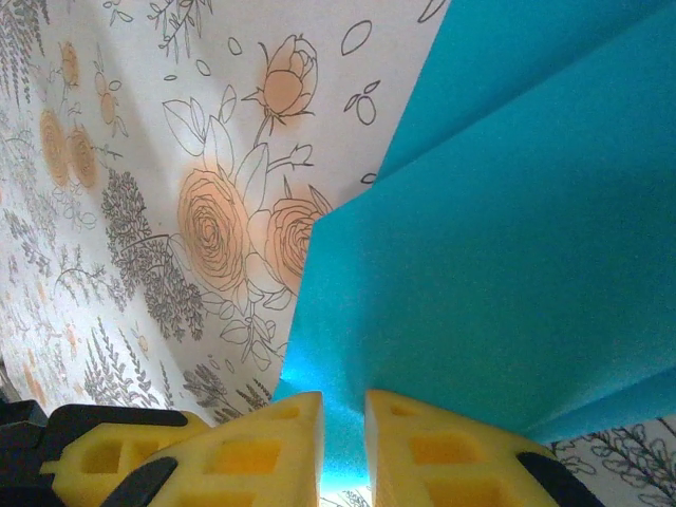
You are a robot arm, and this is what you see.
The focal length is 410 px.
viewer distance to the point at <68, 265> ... 24 cm
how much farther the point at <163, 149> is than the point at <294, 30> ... 5 cm
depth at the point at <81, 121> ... 18 cm
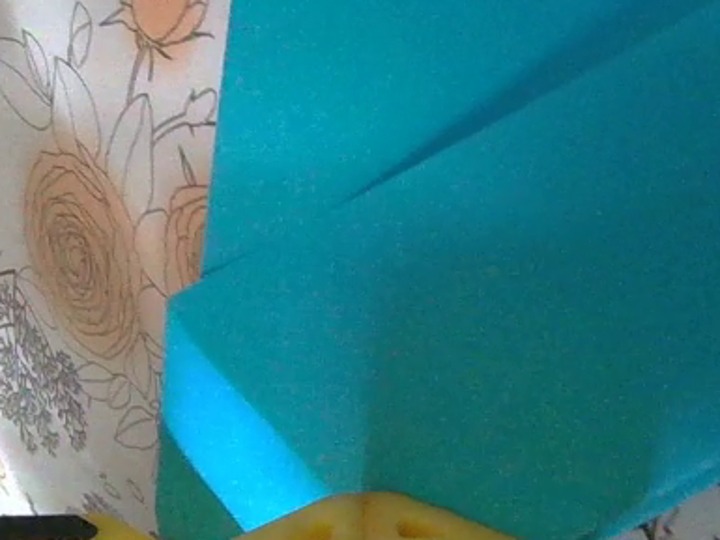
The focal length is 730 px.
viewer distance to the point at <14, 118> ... 13 cm
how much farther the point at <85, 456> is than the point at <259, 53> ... 7 cm
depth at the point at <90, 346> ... 14 cm
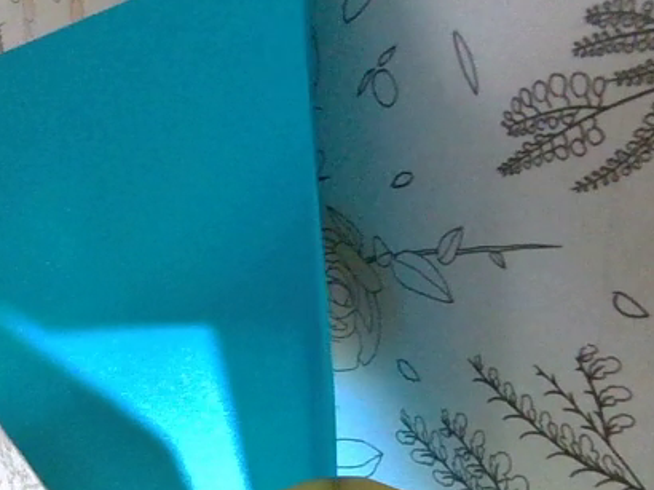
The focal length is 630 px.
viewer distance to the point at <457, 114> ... 8 cm
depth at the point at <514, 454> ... 9 cm
